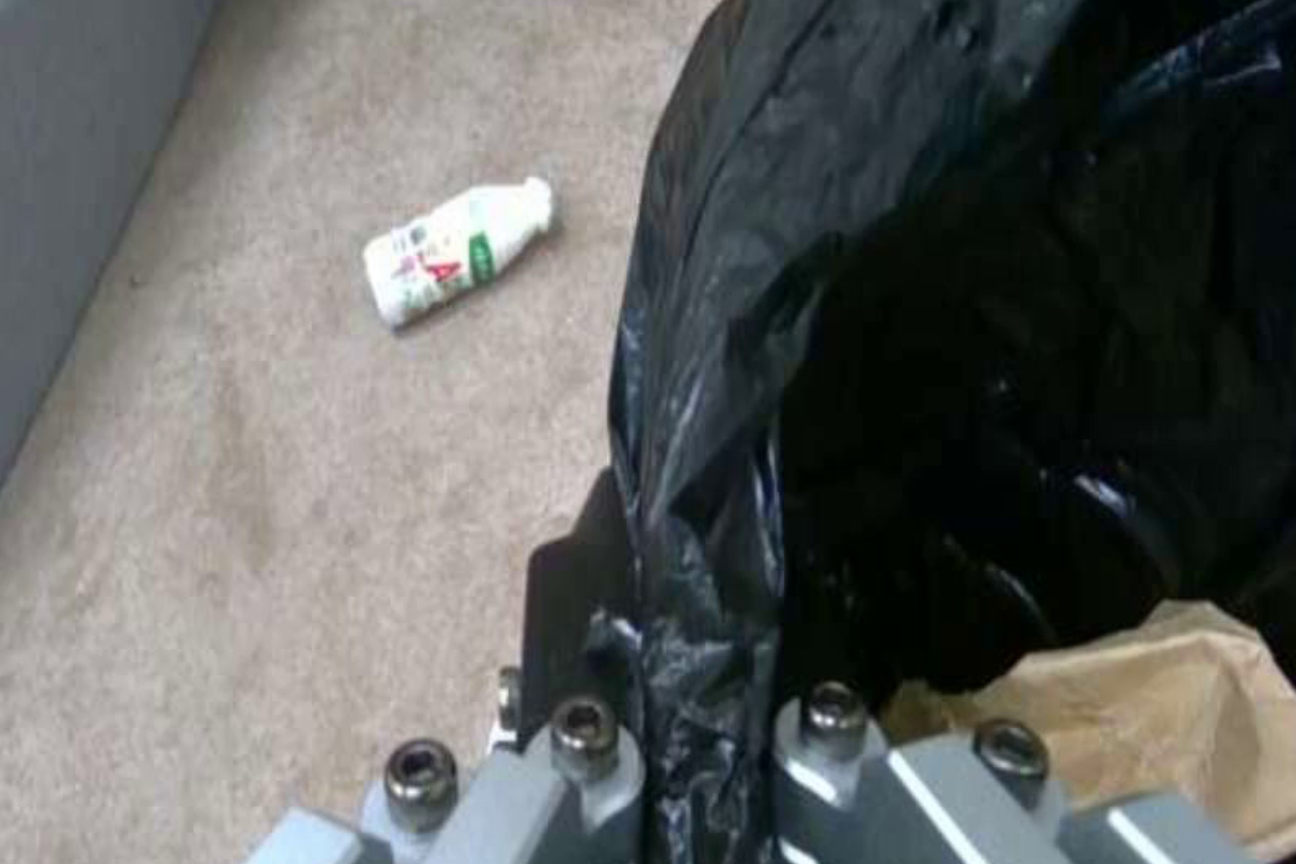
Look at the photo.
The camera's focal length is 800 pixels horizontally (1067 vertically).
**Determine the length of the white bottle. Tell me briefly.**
14.5 centimetres or so.

